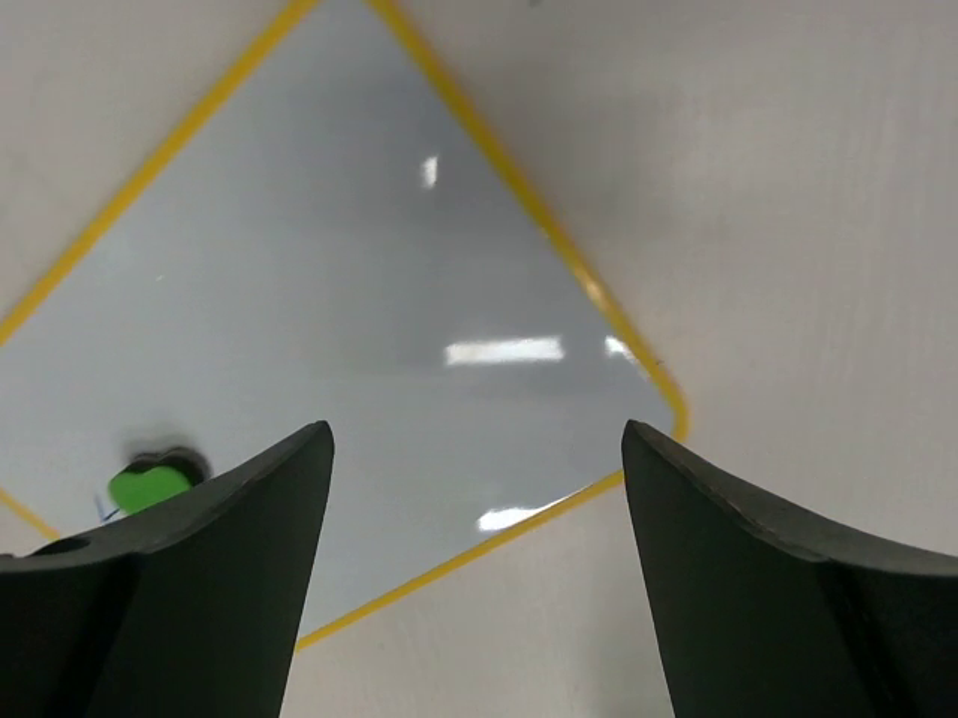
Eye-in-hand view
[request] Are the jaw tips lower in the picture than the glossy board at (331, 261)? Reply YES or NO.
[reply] YES
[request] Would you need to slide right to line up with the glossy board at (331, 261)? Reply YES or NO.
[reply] NO
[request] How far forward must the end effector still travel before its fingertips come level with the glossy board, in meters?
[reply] about 0.094 meters
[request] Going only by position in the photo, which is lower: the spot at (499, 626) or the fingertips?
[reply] the spot at (499, 626)
